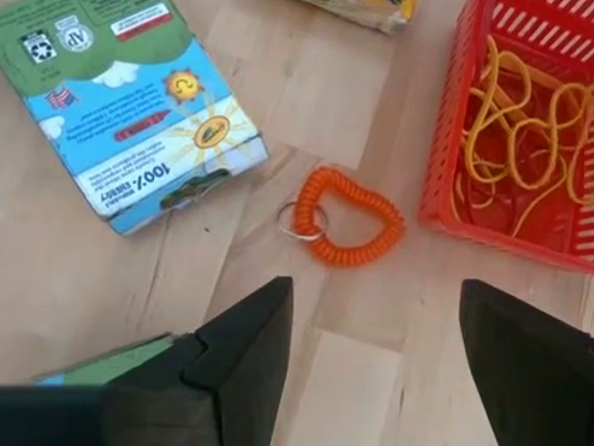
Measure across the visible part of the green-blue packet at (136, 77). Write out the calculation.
True size ≈ 7.2 cm
Edges: (47, 137), (196, 38)
Apparent size = √((196 − 47)² + (137 − 38)²) = 179 px
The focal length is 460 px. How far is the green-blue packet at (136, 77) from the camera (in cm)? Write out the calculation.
Distance = focal length × true size ÷ apparent size = 460 × 7.2 ÷ 179 = 18.5 cm
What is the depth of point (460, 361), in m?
0.226
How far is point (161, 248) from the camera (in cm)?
20.4
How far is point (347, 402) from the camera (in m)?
0.209
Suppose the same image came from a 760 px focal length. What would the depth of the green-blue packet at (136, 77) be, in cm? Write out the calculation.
Distance = focal length × true size ÷ apparent size = 760 × 7.2 ÷ 179 = 30.6 cm
